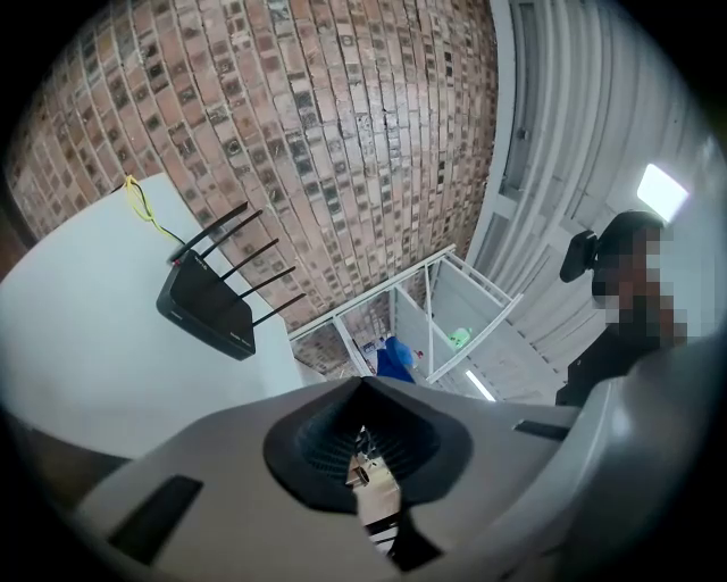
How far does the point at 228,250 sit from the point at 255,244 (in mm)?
99

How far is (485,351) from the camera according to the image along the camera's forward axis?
290.9 cm

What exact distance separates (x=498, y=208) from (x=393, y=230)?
1.214 metres

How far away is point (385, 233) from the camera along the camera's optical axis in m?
0.865

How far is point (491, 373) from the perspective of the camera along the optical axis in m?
2.947

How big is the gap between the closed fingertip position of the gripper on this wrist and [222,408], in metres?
0.345

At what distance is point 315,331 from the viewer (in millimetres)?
1108

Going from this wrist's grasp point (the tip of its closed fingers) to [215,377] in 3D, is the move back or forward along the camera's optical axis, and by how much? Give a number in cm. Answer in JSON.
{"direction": "forward", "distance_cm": 14.7}

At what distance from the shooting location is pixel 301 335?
95.0 centimetres

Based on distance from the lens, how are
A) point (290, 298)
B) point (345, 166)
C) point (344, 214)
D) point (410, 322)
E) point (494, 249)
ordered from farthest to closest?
point (494, 249) > point (410, 322) > point (290, 298) > point (344, 214) > point (345, 166)

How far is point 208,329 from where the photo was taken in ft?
0.846

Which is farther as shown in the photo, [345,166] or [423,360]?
[423,360]

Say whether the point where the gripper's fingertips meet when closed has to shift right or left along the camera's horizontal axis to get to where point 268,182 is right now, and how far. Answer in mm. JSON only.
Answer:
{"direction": "left", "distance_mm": 316}

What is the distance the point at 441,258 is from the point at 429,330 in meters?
0.618

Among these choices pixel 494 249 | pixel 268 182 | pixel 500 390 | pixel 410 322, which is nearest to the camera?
pixel 268 182

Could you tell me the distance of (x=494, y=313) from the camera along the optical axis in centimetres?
95.9

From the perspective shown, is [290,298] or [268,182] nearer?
[268,182]

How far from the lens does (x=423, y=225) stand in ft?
3.193

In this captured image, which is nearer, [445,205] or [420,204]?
[420,204]

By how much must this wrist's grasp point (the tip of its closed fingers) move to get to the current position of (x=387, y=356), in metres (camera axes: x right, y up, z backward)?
(0.031, -0.055, -0.160)

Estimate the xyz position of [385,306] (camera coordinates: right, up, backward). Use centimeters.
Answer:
(17.2, -12.9, -136.1)

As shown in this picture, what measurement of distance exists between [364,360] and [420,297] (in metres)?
0.972

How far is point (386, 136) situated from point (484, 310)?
3.807 feet

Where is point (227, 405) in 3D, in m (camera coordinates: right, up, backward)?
(-0.269, -0.227, -0.248)

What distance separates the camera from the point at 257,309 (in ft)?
2.058

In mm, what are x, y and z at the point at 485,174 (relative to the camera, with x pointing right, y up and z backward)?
(871, 833, -943)

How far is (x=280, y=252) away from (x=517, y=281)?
6.700 feet
